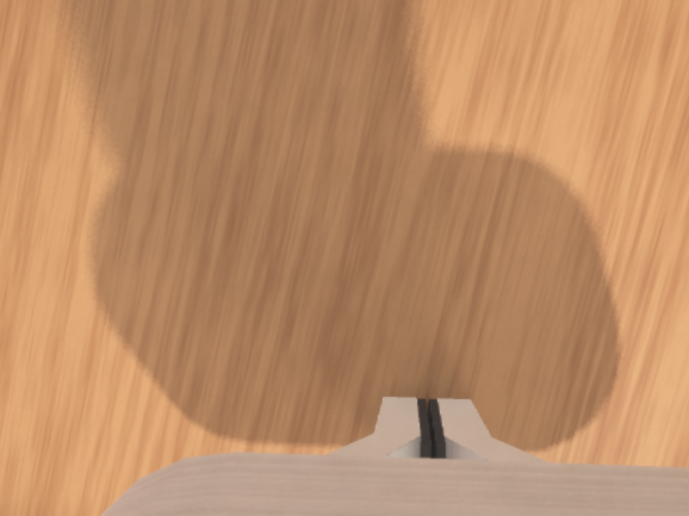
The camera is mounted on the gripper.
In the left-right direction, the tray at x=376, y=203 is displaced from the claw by 1.5 centimetres left.
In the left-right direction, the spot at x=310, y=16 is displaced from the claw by 3.3 centimetres left.
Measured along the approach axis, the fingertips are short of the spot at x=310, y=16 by 0.5 centimetres.
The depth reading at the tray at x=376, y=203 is 14.1 centimetres.
